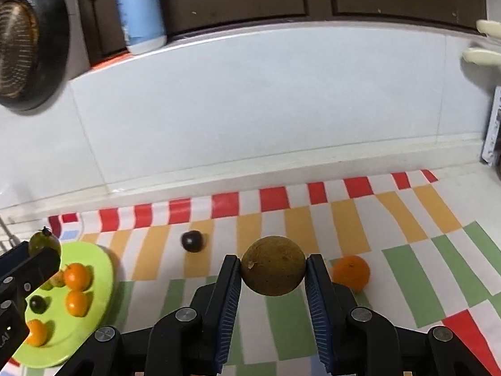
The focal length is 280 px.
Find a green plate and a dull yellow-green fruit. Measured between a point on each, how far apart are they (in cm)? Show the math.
Green plate: at (68, 332), depth ~ 23.5 cm
Dull yellow-green fruit: at (274, 263), depth ~ 11.1 cm
Offset across the image ~ 29.1 cm
Depth offset = 23.5 - 11.1 = 12.4 cm
Total distance = sqrt(offset across the image**2 + depth offset**2) = sqrt(29.1**2 + 12.4**2) = 31.6 cm
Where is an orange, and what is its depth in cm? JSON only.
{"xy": [352, 271], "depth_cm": 26.4}
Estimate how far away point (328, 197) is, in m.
0.41
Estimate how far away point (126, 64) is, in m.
0.31
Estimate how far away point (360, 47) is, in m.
0.34
